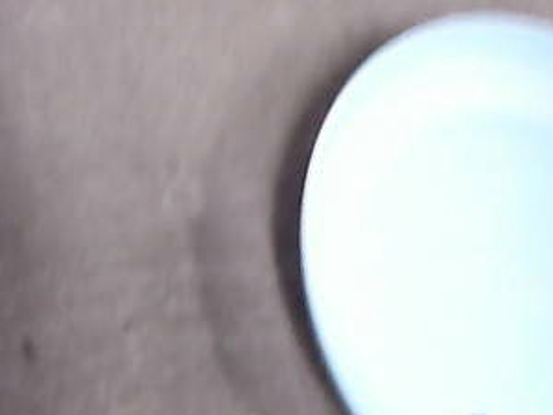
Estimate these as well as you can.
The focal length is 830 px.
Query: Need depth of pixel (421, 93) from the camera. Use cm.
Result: 32.5 cm
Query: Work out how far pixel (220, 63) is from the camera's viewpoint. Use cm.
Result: 31.3 cm
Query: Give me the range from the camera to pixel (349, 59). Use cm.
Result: 33.3 cm
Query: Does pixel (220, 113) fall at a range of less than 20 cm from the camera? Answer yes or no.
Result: no
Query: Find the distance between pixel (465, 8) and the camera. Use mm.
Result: 366 mm
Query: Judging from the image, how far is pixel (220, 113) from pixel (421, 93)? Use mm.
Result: 79 mm
